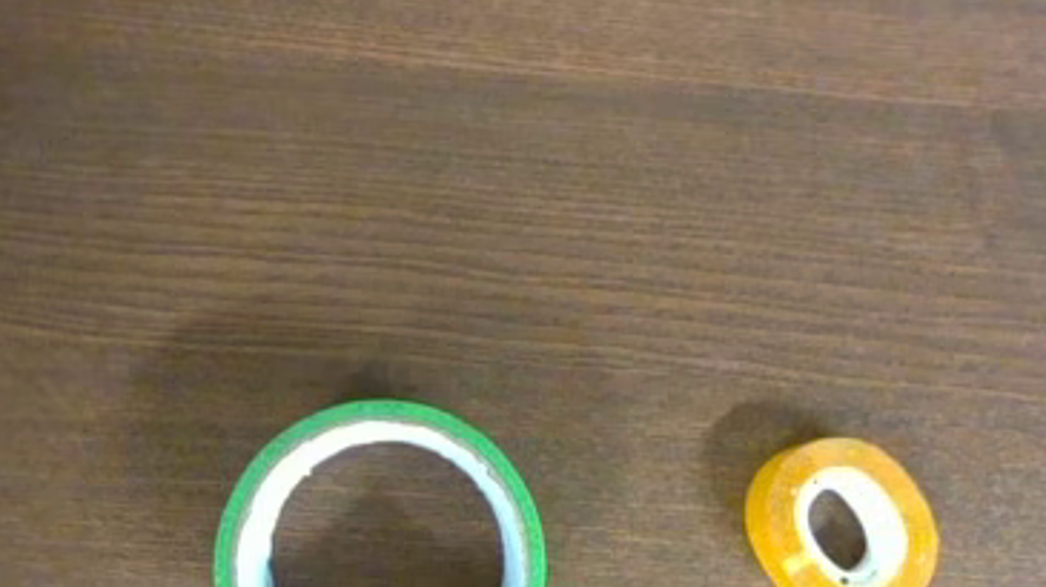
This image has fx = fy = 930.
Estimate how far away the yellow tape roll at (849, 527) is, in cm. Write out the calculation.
Actual span: about 5.4 cm
Endpoints: (774, 577), (915, 484)
Apparent span = sqrt((915 - 774)^2 + (577 - 484)^2) = 169 px
Depth = focal length * actual span / apparent span = 930 * 5.4 / 169 = 29.7 cm
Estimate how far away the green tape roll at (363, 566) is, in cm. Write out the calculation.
Actual span: about 8.9 cm
Endpoints: (216, 566), (545, 566)
Apparent span = 545 - 216 = 329 px
Depth = focal length * actual span / apparent span = 930 * 8.9 / 329 = 25.2 cm
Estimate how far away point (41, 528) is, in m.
0.30
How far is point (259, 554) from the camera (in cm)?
27.3
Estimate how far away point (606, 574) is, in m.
0.30
